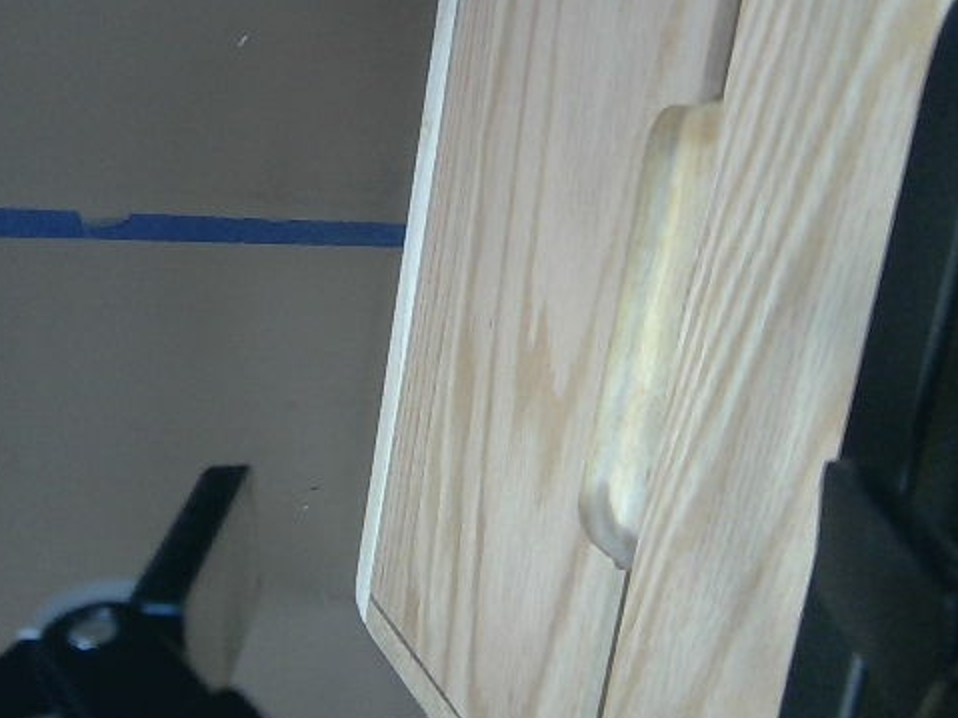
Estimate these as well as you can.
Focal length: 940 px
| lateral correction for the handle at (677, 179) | right |
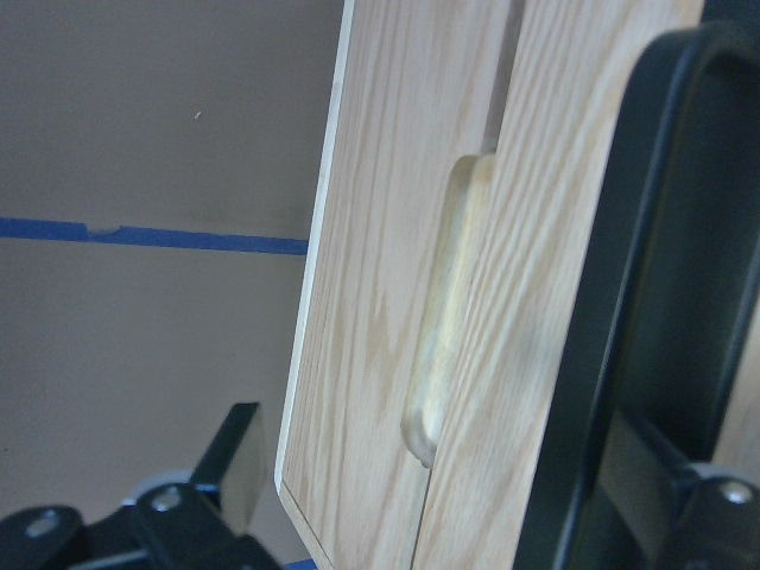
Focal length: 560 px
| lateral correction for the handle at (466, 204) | right |
